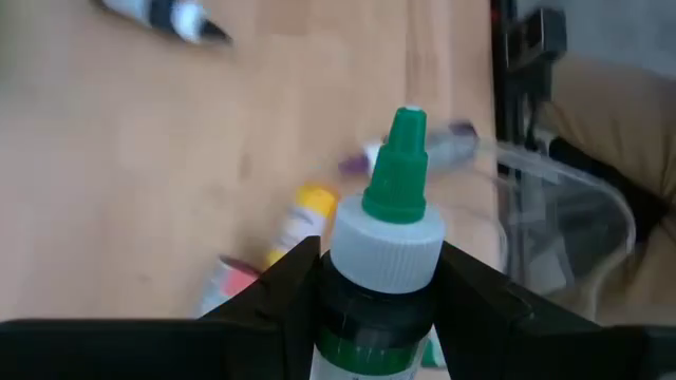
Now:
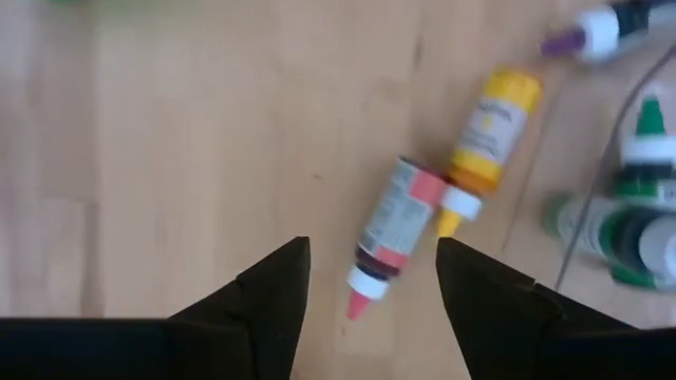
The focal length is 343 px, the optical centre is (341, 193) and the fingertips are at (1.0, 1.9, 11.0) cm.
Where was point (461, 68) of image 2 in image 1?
[282, 175]
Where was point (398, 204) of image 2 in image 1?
[210, 301]
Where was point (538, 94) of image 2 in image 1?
[334, 204]
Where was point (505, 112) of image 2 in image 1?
[308, 218]
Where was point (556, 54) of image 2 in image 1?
[353, 171]
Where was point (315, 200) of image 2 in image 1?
[136, 299]
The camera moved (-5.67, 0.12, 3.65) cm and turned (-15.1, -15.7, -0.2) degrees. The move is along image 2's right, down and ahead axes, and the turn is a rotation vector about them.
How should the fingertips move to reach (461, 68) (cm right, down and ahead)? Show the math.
Same point in image 1: (282, 175)
Lens distortion: small
Without the rotation = (282, 175) rotated by (15.1, 15.7, 0.2) degrees = (377, 81)
Parallax in x = 377 - 461 = -84 px
Pixels from centre = 377 - 341 = 36 px
Depth = (focal length × move right - pixels from centre × move ahead) / parallax = (343 × (-5.67) - 36 × 3.65) / (-84) = (-1944.81 - 131.4) / (-84) = -2076.21 / (-84) = 24.7 cm
Right of the camera ≈ 8.7 cm
Down from the camera ≈ -9.1 cm
From the fingertips = (right, down, depth) - fingertips = (8.7, -9.1, 24.7) - (1.0, 1.9, 11.0) = (7.7, -11.0, 13.7) cm
Between the fingers? no
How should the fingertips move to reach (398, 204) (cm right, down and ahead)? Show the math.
Same point in image 1: (210, 301)
Lens distortion: small
Without the rotation = (210, 301) rotated by (15.1, 15.7, 0.2) degrees = (313, 203)
Parallax in x = 313 - 398 = -85 px
Pixels from centre = 313 - 341 = -28 px
Depth = (focal length × move right - pixels from centre × move ahead) / parallax = (343 × (-5.67) - (-28) × 3.65) / (-85) = (-1944.81 - (-102.2)) / (-85) = -1842.61 / (-85) = 21.7 cm
Right of the camera = (x - centre x) × depth / focal length = (398 - 341) × 21.7 / 343 = 3.6 cm
Down from the camera = (y - centre y) × depth / focal length = (204 - 193) × 21.7 / 343 = 0.7 cm
From the fingertips = (right, down, depth) - fingertips = (3.6, 0.7, 21.7) - (1.0, 1.9, 11.0) = (2.6, -1.2, 10.7) cm
Between the fingers? no
